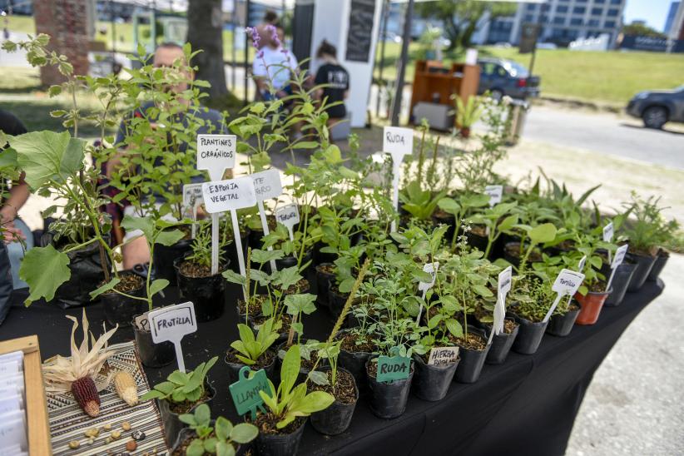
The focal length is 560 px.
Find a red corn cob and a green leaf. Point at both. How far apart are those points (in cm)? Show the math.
Red corn cob: pixel (86, 395), depth ~ 113.1 cm
Green leaf: pixel (47, 156), depth ~ 116.6 cm
Gap across the image ~ 49.5 cm
Depth gap = 116.6 - 113.1 = 3.5 cm
Total distance = sqrt(gap across the image**2 + depth gap**2) = sqrt(49.5**2 + 3.5**2) = 49.6 cm
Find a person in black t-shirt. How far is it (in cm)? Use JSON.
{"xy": [332, 82], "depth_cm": 475.7}
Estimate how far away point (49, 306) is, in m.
1.44
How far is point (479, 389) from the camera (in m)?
1.33
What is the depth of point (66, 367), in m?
1.16
